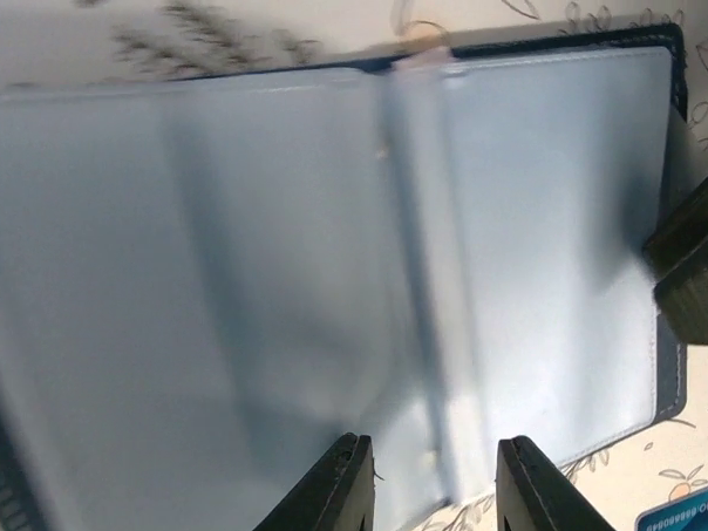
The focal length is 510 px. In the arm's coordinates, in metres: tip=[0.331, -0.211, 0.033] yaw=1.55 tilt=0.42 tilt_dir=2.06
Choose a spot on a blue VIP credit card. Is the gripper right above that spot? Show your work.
Blue VIP credit card: pixel (682, 530)
Where the gripper would land: (400, 407)
Error right in the picture ≈ 0.094 m
Error up in the picture ≈ -0.064 m
Picture right, in the arm's axes = (cos(yaw), sin(yaw)) = (cos(1.55), sin(1.55)) = (0.021, 1.000)
Picture up, in the arm's axes = (-sin(yaw), cos(yaw)) = (-1.000, 0.021)
Move = error right * picture right + error up * picture up = 0.094 * (0.021, 1.000) + (-0.064) * (-1.000, 0.021) = (0.066, 0.093) m
Target = tip + move = (0.331, -0.211) + (0.066, 0.093) = (0.397, -0.118) m
Distance to move = sqrt(0.066^2 + 0.093^2) = 0.114 m
Lined up (within 0.02 m)? 0.114 >= 0.02, so no
